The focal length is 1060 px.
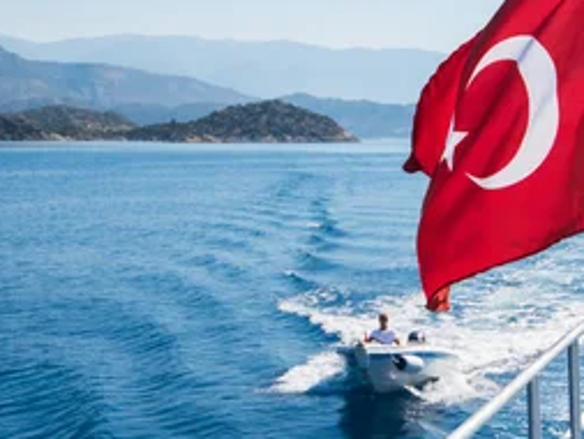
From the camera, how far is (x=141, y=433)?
18.6m

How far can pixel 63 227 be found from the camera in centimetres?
5566

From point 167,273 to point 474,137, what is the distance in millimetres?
32439

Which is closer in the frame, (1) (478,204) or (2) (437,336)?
(1) (478,204)

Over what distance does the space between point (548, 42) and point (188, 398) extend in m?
16.0

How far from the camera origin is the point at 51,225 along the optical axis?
56.8 m

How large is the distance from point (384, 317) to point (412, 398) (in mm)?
2349

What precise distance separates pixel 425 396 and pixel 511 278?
1414 centimetres

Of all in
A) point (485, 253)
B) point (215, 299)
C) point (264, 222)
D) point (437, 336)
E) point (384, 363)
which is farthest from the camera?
point (264, 222)

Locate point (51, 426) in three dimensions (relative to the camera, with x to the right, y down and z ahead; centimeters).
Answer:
(-422, 362, 1887)

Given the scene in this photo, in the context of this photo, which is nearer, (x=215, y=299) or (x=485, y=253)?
(x=485, y=253)

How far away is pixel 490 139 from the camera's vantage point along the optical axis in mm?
5977

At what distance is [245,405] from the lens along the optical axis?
20502 mm

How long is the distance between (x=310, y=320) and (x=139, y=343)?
17.4 feet

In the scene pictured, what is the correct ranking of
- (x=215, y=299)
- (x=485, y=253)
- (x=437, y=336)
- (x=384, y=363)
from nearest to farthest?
(x=485, y=253) → (x=384, y=363) → (x=437, y=336) → (x=215, y=299)

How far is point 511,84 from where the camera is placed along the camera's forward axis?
598 centimetres

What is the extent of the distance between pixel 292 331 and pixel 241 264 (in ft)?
42.0

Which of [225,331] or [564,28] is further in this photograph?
[225,331]

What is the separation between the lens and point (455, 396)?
70.6 feet

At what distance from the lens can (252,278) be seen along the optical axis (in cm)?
3704

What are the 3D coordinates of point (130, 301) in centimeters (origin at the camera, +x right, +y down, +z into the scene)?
(-491, 248, 3236)

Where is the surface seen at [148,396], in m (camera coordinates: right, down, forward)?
(-2.83, 3.47, 21.16)

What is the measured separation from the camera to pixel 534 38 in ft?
19.6
